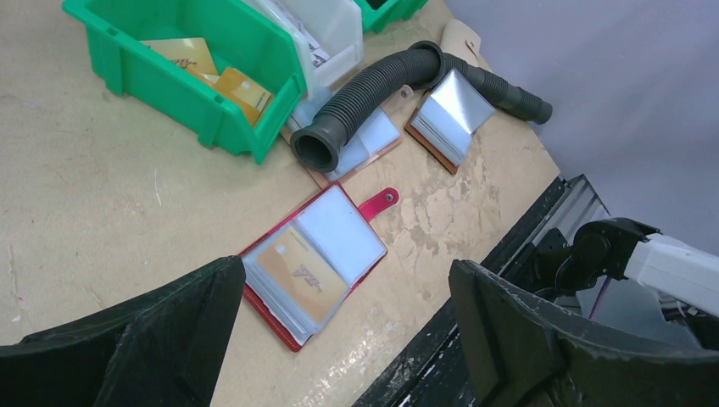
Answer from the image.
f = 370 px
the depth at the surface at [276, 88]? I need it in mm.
422 millimetres.

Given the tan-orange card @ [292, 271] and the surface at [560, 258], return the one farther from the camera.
The surface at [560, 258].

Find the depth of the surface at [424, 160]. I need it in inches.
Looks like 20.5 inches.

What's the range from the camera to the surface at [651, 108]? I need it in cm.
Roughly 60.9 centimetres.

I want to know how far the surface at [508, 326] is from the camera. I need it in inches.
About 3.6 inches from the camera.

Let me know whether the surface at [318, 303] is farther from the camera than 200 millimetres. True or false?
True.

